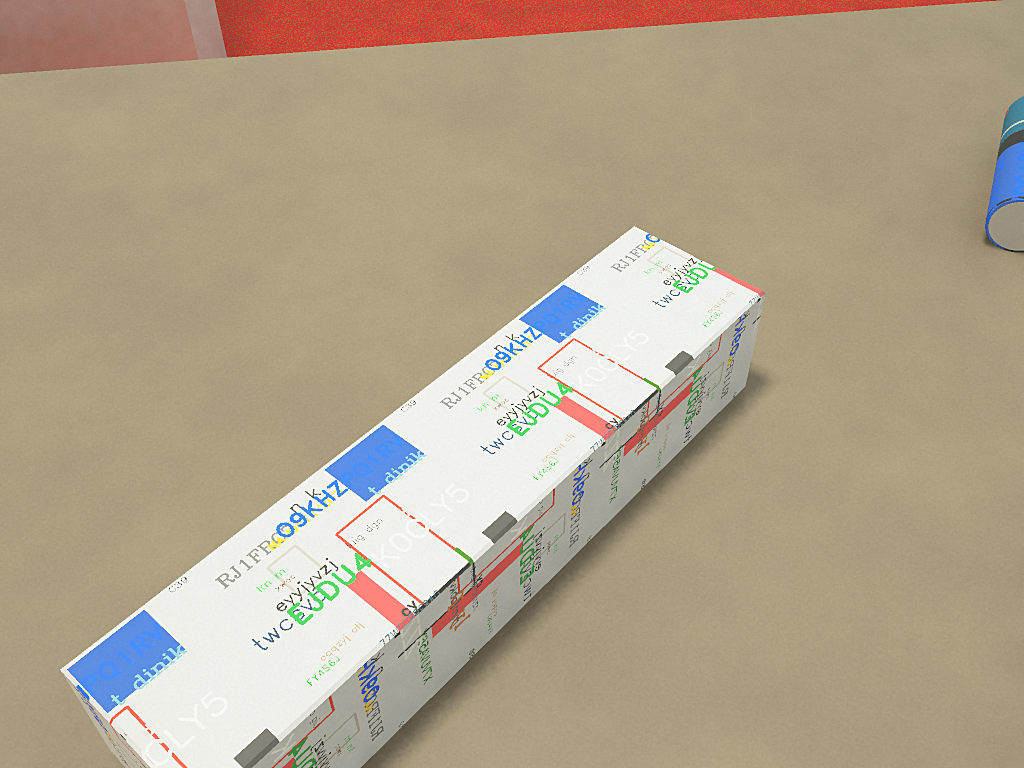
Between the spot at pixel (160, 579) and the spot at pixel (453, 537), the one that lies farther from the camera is the spot at pixel (160, 579).
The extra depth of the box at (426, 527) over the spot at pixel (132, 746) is 34 mm.
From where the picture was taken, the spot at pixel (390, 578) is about 221 mm away.
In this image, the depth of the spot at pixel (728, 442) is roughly 297 mm.
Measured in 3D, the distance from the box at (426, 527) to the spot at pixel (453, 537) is 7 mm.
